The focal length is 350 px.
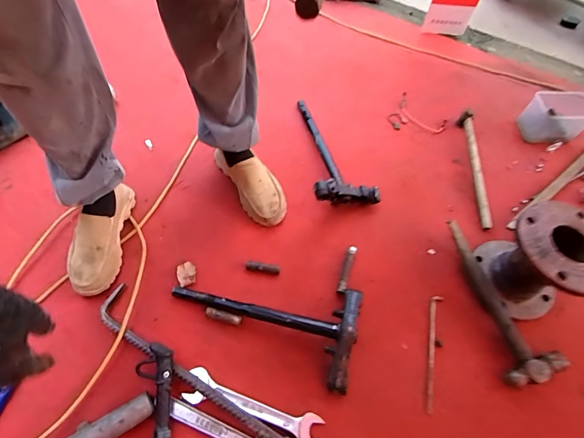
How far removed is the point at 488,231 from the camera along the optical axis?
873mm

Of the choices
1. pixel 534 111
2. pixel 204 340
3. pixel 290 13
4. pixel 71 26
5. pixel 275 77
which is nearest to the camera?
pixel 71 26

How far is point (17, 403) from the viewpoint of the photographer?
66.5 centimetres

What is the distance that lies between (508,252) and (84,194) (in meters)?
0.937

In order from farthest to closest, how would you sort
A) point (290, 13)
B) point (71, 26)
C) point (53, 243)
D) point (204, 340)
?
point (290, 13), point (53, 243), point (204, 340), point (71, 26)

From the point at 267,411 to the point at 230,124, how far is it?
601 mm

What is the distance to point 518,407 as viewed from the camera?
679mm

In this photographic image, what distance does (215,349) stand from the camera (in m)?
0.724

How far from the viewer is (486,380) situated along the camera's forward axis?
0.694 meters

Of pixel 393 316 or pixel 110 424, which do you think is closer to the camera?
pixel 110 424

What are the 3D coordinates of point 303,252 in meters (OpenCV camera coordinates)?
(0.028, 0.081, 0.844)

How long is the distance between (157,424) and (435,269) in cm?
65.4

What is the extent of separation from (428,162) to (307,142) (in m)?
0.389

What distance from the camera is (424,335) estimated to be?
745mm

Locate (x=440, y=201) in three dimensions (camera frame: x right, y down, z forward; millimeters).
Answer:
(397, -48, 933)

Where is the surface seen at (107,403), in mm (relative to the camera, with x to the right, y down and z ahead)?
(-347, 348, 663)

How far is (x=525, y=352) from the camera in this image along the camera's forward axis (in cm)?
69.5

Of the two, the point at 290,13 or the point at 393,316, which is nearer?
the point at 393,316

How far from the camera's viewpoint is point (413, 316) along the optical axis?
761 millimetres

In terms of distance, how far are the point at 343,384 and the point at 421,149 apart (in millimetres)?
718

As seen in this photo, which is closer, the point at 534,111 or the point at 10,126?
the point at 10,126

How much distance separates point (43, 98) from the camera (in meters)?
0.565

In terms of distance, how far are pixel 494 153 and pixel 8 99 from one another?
3.815 feet
